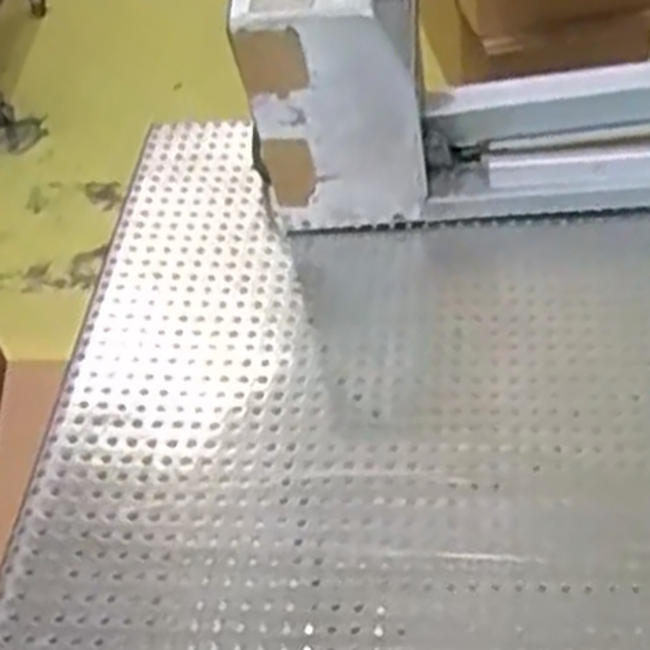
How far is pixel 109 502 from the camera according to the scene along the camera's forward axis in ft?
2.182

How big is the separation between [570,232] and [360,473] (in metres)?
0.253

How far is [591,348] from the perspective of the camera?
72.3cm

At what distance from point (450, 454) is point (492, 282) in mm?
148

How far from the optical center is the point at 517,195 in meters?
0.791

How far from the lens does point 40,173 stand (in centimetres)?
210.1

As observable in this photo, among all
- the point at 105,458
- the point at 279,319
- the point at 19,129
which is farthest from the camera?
the point at 19,129

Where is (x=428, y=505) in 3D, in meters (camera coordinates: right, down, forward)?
(0.061, 0.107, 0.646)

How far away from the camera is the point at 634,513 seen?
2.079ft

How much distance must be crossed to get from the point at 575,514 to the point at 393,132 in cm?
27.4

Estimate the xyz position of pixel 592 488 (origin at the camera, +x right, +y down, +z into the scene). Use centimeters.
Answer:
(16.1, 9.8, 65.0)

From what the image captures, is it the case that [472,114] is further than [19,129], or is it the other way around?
[19,129]

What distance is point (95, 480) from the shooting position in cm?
67.7

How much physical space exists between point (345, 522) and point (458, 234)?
0.253 m

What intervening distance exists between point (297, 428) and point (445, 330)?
125 mm

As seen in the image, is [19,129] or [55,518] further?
[19,129]

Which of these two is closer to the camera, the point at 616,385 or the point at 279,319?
the point at 616,385

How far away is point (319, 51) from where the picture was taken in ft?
2.201

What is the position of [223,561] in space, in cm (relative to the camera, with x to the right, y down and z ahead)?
(-5.8, 13.6, 63.3)

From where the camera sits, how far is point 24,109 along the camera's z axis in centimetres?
222.3

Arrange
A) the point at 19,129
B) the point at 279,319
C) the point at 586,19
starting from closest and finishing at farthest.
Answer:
1. the point at 279,319
2. the point at 586,19
3. the point at 19,129

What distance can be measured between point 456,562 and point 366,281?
238 millimetres

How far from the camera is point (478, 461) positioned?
2.188 feet
